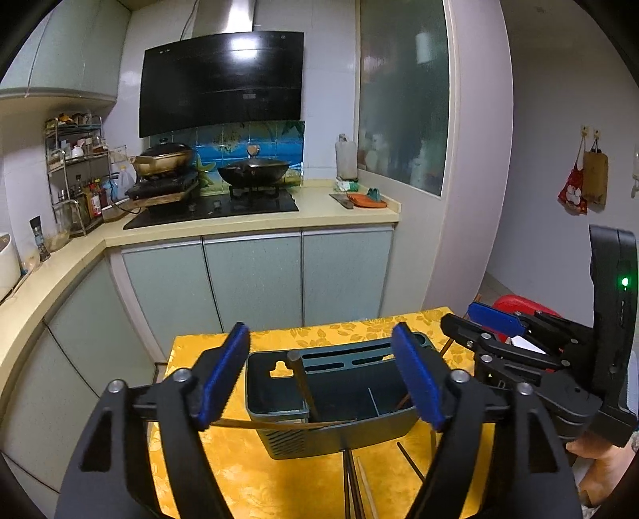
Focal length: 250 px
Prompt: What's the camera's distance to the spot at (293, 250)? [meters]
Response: 0.915

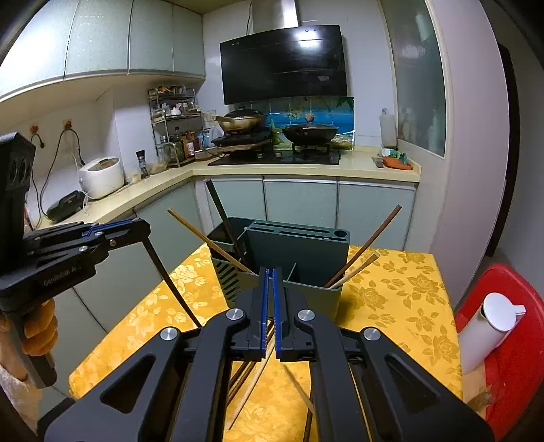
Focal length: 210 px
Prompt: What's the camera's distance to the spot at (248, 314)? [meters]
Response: 0.085

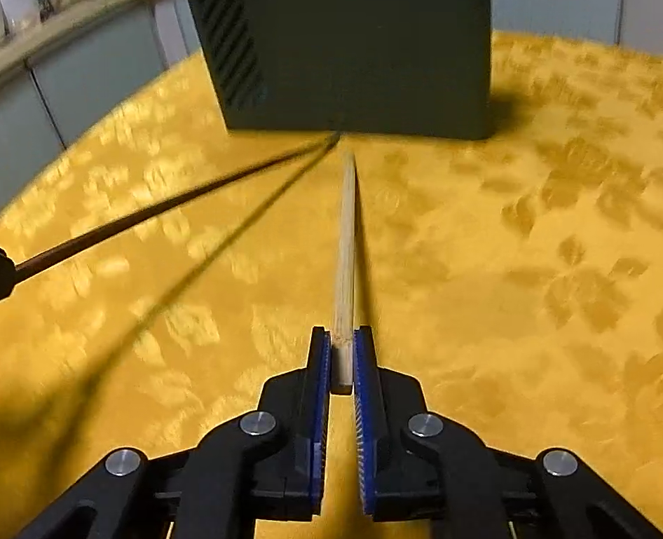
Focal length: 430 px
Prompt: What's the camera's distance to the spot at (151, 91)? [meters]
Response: 0.461

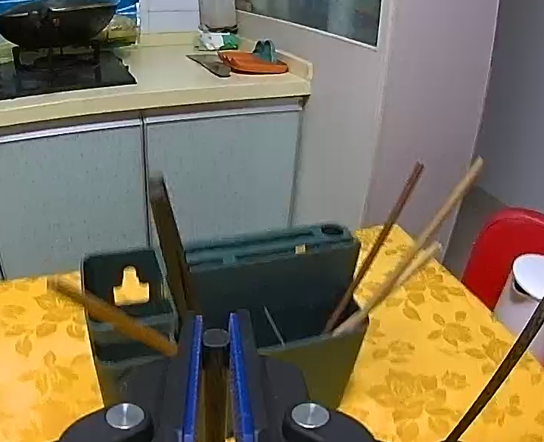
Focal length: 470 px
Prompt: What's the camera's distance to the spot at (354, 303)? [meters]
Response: 0.379

